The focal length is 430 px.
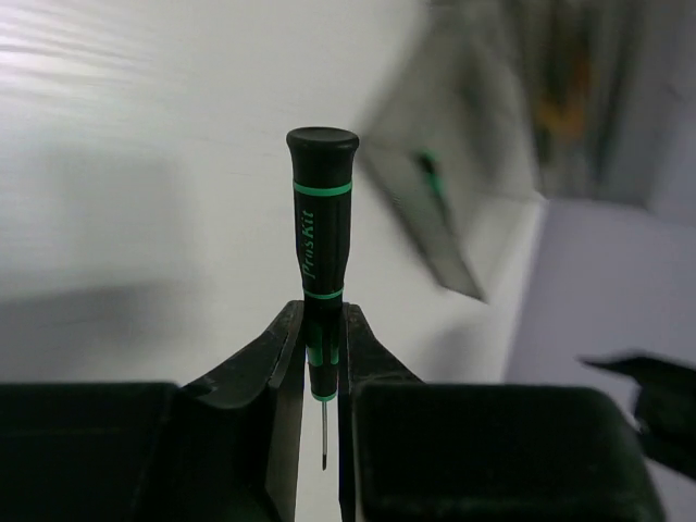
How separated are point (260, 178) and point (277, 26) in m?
0.075

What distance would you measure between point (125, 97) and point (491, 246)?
44.7 cm

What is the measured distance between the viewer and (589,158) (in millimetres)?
374

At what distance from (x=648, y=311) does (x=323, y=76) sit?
72.3cm

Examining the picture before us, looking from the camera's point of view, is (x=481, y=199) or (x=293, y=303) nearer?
(x=293, y=303)

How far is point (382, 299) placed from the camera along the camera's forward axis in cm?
35.3

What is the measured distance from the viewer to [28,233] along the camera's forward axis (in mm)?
152

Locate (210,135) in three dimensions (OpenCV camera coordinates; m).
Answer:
(-0.060, -0.060, 0.197)

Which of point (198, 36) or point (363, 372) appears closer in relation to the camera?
point (363, 372)

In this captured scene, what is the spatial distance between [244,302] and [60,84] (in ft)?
0.433

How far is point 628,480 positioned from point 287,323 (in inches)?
3.79

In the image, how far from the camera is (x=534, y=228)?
25.55 inches

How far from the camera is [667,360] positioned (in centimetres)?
37.8

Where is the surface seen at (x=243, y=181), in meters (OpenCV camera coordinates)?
(-0.049, -0.043, 0.217)

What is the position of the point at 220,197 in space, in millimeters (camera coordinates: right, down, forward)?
(-59, -33, 209)

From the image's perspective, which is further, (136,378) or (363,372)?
(136,378)

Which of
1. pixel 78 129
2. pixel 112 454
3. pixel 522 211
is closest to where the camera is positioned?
pixel 112 454

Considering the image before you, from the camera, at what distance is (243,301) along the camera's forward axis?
0.780ft

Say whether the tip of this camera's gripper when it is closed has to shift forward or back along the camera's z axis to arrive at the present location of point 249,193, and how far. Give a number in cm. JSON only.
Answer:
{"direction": "forward", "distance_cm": 7.2}

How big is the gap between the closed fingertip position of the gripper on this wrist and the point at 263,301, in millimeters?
108

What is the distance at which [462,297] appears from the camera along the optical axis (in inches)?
19.34

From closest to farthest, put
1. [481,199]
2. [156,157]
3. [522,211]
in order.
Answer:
[156,157] → [481,199] → [522,211]

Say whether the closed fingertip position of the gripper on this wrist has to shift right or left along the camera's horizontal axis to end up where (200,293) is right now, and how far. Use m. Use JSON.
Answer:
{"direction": "left", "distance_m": 0.065}

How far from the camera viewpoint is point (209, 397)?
6.9 centimetres

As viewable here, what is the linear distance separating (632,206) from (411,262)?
0.221m

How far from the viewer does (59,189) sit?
0.155 metres

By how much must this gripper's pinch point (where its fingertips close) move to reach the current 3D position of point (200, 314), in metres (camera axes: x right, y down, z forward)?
(-0.066, 0.009, 0.069)
